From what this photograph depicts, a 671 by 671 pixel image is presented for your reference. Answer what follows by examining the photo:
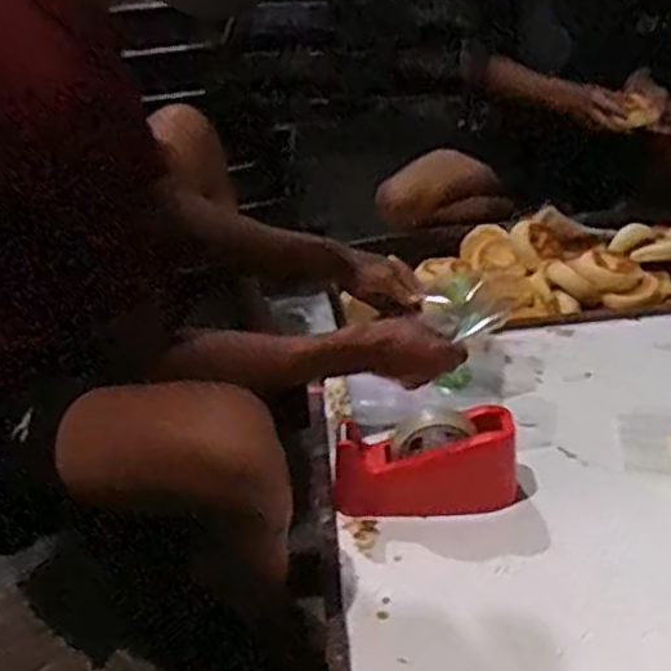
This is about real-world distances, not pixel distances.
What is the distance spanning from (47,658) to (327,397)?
0.49 metres

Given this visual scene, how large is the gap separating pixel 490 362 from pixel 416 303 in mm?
128

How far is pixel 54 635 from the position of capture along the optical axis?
1038 millimetres

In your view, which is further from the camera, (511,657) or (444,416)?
(444,416)

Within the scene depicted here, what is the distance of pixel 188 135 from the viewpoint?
1280 mm

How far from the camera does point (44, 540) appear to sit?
3.533 feet

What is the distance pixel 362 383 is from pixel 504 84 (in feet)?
3.06

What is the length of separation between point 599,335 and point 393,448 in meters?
0.41

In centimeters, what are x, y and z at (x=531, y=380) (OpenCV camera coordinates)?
(26.1, 6.1, 105.8)

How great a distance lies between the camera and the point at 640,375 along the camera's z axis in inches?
40.23

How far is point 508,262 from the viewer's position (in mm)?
1443

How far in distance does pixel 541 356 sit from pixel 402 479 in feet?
1.10

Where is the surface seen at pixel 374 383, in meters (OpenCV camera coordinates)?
(0.054, 0.066, 1.078)

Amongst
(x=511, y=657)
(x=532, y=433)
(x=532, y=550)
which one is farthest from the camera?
(x=532, y=433)

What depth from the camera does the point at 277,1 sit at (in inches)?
70.03

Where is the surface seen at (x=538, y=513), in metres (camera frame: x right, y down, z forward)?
(0.226, 0.196, 0.861)

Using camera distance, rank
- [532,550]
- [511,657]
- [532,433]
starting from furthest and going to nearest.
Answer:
[532,433]
[532,550]
[511,657]

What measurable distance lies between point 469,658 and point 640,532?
24.7 centimetres

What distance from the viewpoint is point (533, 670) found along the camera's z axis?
2.305ft

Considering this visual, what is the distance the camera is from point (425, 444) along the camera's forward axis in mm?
863

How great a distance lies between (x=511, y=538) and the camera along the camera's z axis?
33.08 inches

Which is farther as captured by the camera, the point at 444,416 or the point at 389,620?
the point at 444,416

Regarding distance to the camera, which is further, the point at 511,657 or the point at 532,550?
the point at 532,550
